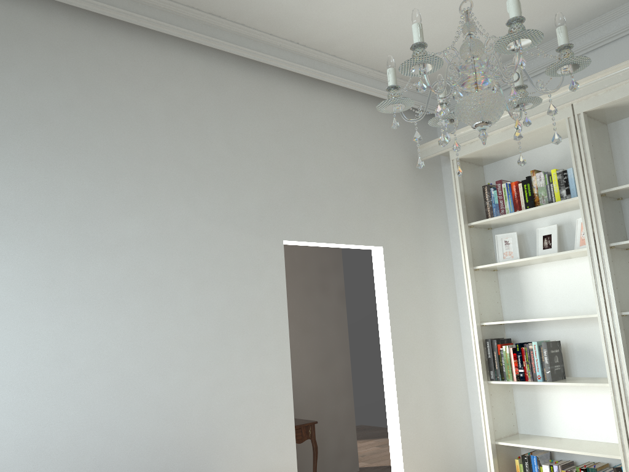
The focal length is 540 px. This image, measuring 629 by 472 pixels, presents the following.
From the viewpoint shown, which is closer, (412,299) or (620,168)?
(620,168)

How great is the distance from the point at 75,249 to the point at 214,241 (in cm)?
78

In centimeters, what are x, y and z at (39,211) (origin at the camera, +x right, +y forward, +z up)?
(-134, 265, 12)

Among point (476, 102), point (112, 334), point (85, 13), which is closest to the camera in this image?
point (476, 102)

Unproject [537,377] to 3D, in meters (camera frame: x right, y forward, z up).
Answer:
(1.48, 3.62, -0.94)

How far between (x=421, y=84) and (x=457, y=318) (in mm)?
3247

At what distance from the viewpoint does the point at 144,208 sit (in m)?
2.98

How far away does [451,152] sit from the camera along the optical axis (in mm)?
4164

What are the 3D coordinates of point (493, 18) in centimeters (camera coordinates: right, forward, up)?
(117, 356, 142)

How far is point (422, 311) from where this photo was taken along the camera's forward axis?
13.8ft

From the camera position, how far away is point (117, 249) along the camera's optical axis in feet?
9.33

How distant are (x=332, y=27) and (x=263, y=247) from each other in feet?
4.90

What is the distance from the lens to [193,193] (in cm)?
318

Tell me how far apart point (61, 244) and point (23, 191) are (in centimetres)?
31

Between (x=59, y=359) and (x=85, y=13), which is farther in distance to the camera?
(x=85, y=13)

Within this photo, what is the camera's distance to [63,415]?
2.54 m

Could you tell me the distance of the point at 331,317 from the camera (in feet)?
18.8

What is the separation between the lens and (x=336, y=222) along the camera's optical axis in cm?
383

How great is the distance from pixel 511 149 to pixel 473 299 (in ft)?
3.74

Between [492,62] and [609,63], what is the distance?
260cm

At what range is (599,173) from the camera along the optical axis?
342 centimetres

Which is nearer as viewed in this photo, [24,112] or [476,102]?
[476,102]

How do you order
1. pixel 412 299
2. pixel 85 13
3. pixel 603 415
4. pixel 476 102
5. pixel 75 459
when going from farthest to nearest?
1. pixel 412 299
2. pixel 603 415
3. pixel 85 13
4. pixel 75 459
5. pixel 476 102
